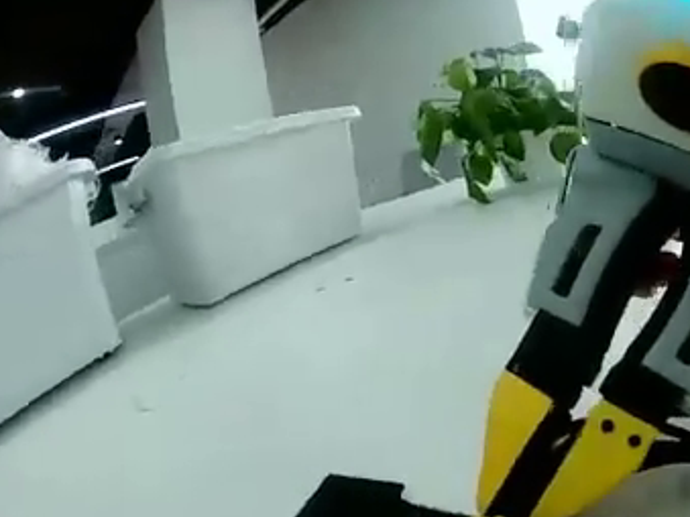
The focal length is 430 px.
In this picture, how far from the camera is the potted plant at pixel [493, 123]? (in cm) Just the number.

73.6

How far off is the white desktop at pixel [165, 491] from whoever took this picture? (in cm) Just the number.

20.2

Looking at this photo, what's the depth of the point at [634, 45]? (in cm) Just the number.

7.3

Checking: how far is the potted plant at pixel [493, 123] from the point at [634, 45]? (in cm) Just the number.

72.2

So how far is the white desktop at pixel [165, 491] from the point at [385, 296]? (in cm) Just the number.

26.2

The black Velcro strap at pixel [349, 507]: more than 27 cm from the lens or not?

Nope

